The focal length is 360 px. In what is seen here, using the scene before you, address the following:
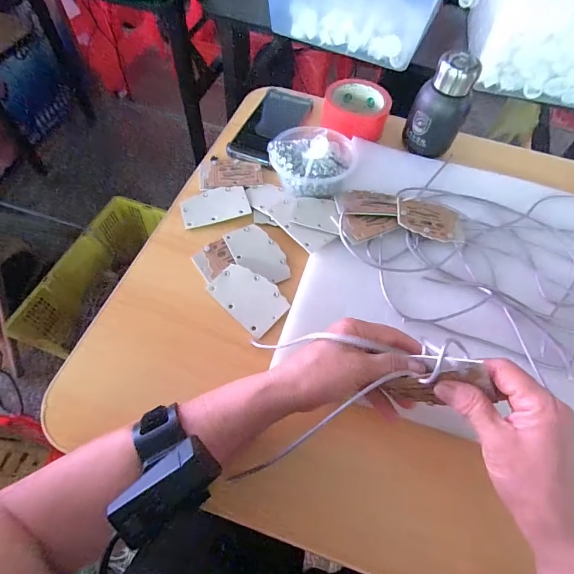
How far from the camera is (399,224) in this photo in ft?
1.455

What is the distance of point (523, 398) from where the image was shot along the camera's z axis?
25.2 centimetres

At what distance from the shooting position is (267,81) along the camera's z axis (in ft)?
3.726

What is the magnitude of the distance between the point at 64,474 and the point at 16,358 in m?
0.931

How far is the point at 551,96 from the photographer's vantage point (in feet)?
1.889

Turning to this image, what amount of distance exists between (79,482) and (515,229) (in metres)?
0.525

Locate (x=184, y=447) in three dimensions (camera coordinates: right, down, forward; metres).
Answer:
(-0.069, 0.108, 0.245)

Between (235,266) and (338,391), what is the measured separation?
0.636ft

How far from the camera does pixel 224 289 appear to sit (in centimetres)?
40.4

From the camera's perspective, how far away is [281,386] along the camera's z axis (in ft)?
0.932

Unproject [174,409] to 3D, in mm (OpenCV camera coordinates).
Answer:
(-88, 97, 286)

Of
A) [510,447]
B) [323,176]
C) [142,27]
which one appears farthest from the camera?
[142,27]

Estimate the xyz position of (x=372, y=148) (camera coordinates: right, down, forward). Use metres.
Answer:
(0.126, -0.203, 0.534)

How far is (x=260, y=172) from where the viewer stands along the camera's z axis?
50.0 cm

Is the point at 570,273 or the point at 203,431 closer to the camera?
the point at 203,431

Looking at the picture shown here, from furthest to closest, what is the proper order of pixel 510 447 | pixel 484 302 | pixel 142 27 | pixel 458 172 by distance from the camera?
pixel 142 27, pixel 458 172, pixel 484 302, pixel 510 447

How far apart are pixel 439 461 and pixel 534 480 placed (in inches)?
4.65

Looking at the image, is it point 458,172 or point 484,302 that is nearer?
point 484,302

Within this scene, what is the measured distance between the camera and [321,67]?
118.6 centimetres

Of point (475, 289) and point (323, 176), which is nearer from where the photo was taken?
point (475, 289)

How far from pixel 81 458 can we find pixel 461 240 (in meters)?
0.442

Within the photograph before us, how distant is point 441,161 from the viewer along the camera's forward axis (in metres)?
0.519

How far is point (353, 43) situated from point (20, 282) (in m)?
0.995
